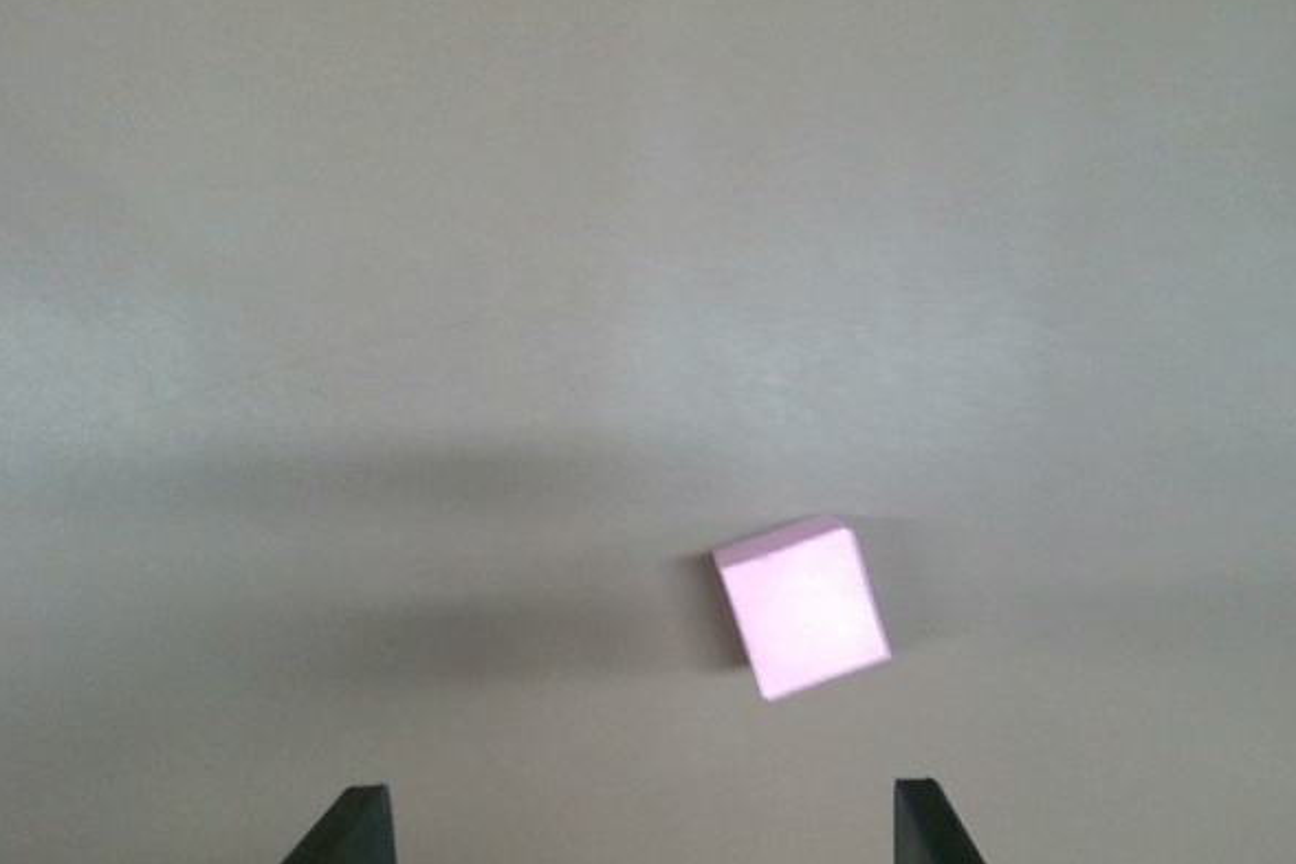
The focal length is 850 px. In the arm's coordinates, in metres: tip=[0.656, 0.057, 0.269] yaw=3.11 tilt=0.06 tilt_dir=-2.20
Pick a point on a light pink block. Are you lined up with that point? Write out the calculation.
Light pink block: at (797, 583)
Where the gripper would land: (659, 565)
Error right in the image: about 0.062 m
Error up in the image: about -0.001 m
Image right, in the arm's axes = (cos(yaw), sin(yaw)) = (cos(3.11), sin(3.11)) = (-1.000, 0.032)
Image up, in the arm's axes = (-sin(yaw), cos(yaw)) = (-0.032, -1.000)
Move = error right * image right + error up * image up = 0.062 * (-1.000, 0.032) + (-0.001) * (-0.032, -1.000) = (-0.062, 0.003) m
New position = tip + move = (0.656, 0.057) + (-0.062, 0.003) = (0.594, 0.060) m
Distance to move = sqrt((-0.062)^2 + 0.003^2) = 0.062 m
Lined up (within 0.02 m)? 0.062 >= 0.02, so no
